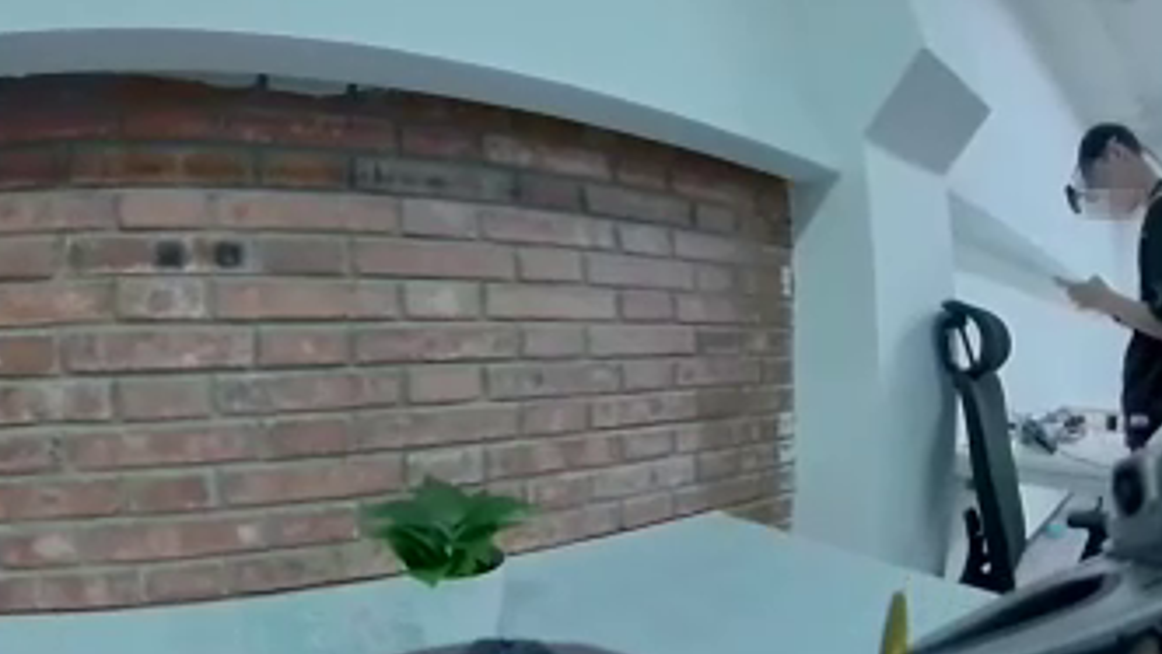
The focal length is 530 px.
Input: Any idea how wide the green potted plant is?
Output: 14.0 cm
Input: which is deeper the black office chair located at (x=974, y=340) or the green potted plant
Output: the black office chair
